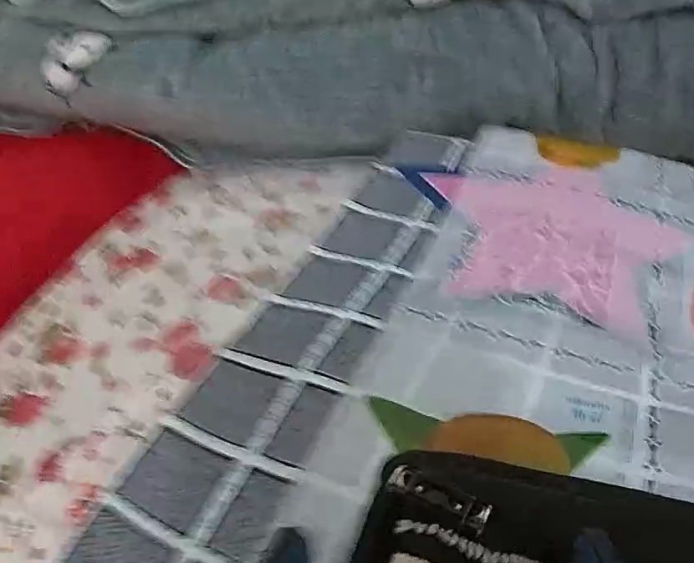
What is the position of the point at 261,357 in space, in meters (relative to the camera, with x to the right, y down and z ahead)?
(-0.035, 0.030, 0.208)

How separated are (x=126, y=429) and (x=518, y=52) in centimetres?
31.8

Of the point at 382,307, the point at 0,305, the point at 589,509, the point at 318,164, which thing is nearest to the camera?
the point at 589,509

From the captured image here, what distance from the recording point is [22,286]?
0.29m

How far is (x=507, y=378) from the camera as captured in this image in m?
0.18

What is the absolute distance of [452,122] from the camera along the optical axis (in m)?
0.33

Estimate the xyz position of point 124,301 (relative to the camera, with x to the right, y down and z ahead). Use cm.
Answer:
(-12.1, 0.5, 26.3)

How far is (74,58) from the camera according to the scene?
1.128 ft

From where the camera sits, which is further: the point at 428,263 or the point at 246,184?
the point at 246,184

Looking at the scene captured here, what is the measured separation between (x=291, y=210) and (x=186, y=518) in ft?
0.68

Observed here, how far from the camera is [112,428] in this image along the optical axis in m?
0.19

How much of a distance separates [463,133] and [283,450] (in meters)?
0.24

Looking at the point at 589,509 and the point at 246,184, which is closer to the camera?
the point at 589,509

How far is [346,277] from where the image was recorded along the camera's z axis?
9.57 inches

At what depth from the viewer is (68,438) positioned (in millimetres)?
189

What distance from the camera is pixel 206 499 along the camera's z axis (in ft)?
0.51

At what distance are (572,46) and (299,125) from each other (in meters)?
0.19

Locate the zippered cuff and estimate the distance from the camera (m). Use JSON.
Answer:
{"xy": [438, 494], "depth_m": 0.123}
